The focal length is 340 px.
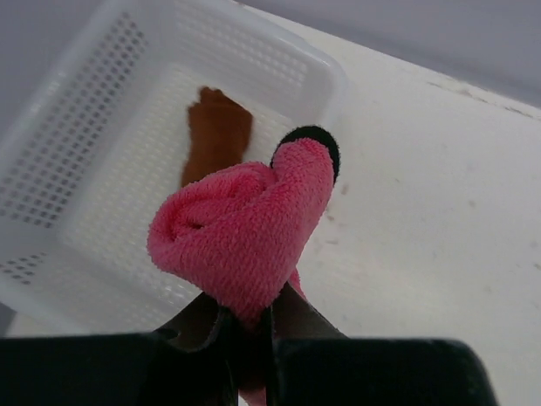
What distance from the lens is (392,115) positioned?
43.8 centimetres

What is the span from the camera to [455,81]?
0.447 meters

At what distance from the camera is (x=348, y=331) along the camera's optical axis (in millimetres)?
392

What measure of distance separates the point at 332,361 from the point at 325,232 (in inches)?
15.16

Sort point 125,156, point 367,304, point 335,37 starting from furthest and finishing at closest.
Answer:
point 335,37 → point 125,156 → point 367,304

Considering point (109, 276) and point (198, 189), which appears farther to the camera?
point (109, 276)

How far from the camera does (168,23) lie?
1.301 feet

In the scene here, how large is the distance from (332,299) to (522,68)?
0.365m

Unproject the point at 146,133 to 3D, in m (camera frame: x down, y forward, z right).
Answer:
(-0.088, 0.429, -0.156)

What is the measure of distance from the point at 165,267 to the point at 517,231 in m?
0.463

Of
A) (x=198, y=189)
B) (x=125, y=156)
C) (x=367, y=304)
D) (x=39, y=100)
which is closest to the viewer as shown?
(x=198, y=189)

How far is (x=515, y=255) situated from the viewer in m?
0.409

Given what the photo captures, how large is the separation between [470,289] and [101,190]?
463mm

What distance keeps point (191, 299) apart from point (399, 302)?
24.4 cm

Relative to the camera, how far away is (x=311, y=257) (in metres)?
0.406

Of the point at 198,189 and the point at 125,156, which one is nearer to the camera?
the point at 198,189

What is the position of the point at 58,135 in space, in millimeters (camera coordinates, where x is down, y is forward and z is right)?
(-70, 356, -222)

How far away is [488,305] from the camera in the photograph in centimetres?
39.8

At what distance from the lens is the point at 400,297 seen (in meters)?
0.399

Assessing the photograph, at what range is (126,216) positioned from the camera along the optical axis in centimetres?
41.1

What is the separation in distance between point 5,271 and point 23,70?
19.2 cm

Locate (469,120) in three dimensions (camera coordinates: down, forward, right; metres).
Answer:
(-0.109, 0.438, 0.262)

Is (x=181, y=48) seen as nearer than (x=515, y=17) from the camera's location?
No
